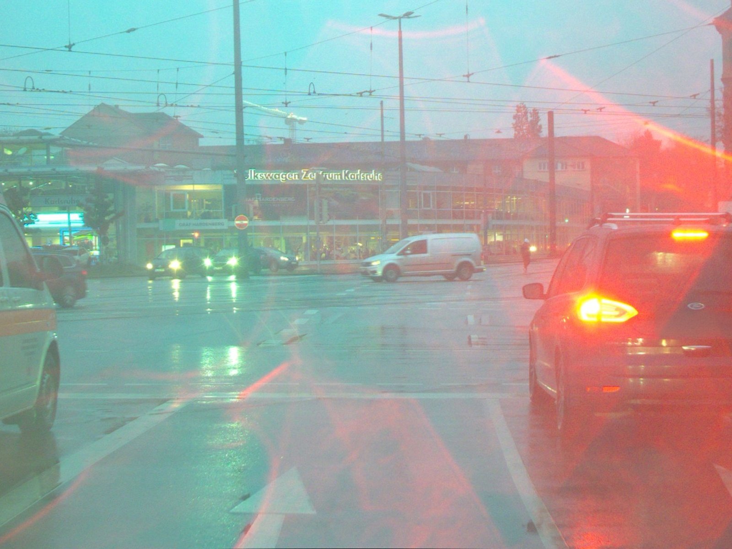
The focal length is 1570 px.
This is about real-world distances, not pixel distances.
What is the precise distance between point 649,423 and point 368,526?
3.95 m

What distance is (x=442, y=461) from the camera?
11823 mm

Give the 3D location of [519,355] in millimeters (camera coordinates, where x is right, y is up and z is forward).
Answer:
(1163, -610, 11922)

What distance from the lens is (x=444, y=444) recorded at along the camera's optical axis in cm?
1199

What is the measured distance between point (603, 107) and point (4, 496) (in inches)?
508

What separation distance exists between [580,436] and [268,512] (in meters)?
3.63

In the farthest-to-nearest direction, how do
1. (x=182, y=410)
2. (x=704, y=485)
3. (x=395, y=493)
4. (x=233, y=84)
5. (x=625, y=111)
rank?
(x=233, y=84)
(x=625, y=111)
(x=182, y=410)
(x=704, y=485)
(x=395, y=493)

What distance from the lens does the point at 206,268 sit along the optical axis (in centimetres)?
6740

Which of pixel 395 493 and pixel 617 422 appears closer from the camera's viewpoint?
pixel 395 493

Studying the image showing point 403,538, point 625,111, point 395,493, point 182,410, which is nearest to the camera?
point 403,538

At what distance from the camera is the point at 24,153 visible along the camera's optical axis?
64.2ft

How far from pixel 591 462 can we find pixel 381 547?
3932 millimetres

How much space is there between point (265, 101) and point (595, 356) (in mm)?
56116

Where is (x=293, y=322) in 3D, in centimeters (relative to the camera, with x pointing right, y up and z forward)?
(-313, -206, 6766)

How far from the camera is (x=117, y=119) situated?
19.9 metres

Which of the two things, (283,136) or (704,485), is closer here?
(704,485)

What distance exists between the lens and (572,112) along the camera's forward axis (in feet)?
67.0

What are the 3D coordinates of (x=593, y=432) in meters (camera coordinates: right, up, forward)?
(1.72, -1.18, 11.86)

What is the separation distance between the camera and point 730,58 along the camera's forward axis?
20.0m

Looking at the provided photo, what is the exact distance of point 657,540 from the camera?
37.9ft

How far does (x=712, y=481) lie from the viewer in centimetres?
1175

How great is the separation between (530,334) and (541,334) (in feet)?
0.34
